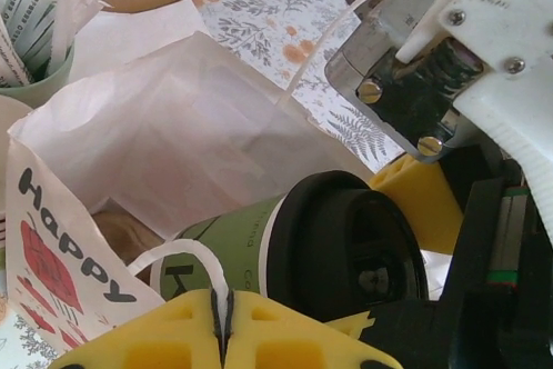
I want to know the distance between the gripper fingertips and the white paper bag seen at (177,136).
~18.9 cm.
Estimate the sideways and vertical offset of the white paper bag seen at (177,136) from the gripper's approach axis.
Left by 2.6 cm; down by 3.7 cm.
